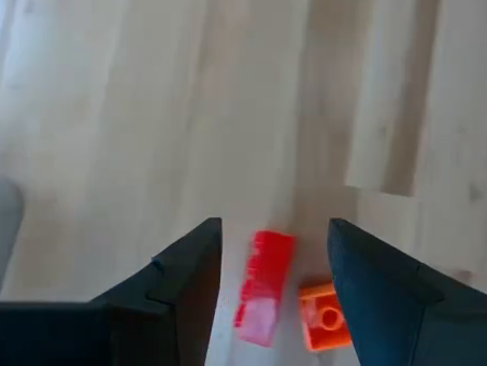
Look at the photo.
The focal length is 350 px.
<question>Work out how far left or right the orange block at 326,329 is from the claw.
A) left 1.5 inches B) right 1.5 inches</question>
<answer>B) right 1.5 inches</answer>
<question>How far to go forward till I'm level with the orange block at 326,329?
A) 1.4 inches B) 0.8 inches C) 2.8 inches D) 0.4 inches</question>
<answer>C) 2.8 inches</answer>
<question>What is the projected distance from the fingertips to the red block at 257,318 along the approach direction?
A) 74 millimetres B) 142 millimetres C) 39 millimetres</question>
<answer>A) 74 millimetres</answer>
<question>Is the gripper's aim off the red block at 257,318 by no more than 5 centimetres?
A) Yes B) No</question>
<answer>B) No</answer>
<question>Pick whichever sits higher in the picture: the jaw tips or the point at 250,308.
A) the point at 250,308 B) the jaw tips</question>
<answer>B) the jaw tips</answer>
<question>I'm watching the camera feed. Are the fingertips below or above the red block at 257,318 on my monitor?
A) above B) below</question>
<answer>A) above</answer>
